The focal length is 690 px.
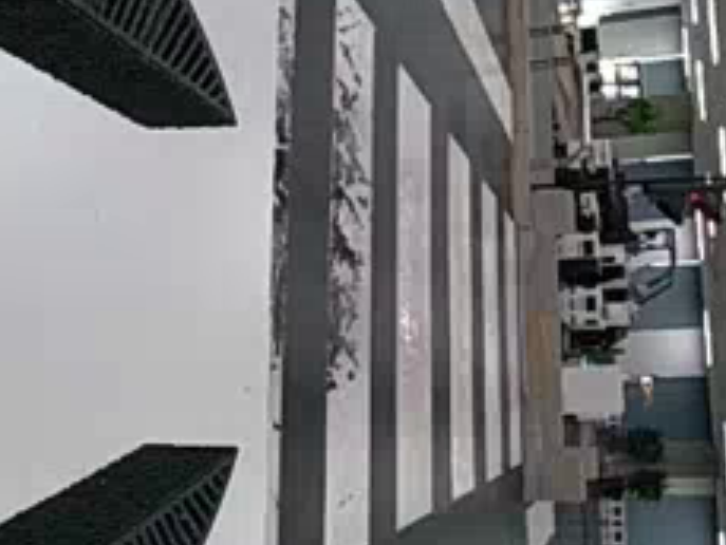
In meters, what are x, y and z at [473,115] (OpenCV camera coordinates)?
(0.834, -1.173, 5.095)

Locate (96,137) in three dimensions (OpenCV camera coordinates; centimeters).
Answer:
(-17.0, -8.8, 48.0)

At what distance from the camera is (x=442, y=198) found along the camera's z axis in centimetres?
411.8

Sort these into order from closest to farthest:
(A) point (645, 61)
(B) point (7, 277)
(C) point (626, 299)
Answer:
(B) point (7, 277) → (C) point (626, 299) → (A) point (645, 61)

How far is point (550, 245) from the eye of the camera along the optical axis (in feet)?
25.30

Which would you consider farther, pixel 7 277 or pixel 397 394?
pixel 397 394

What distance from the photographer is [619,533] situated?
534.34 inches

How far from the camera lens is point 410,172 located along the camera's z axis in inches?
140.41

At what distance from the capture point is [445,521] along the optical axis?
3.78 m

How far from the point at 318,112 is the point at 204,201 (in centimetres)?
206.6

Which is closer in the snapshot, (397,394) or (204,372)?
(204,372)

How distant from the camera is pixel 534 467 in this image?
20.729 feet

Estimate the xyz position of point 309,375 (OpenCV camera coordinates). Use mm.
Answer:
(-173, 349, 2380)

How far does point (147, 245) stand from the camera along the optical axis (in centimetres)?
51.8

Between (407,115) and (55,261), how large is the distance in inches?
127.20

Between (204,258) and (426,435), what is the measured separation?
3.12m

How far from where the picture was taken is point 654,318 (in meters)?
13.68

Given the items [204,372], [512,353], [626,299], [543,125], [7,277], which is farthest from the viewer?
[626,299]

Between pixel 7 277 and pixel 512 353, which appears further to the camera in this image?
pixel 512 353

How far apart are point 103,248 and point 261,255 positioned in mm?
196

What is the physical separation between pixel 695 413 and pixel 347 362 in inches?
495.12

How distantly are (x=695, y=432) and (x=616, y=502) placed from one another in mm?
2235

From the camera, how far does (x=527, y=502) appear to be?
628.5 cm
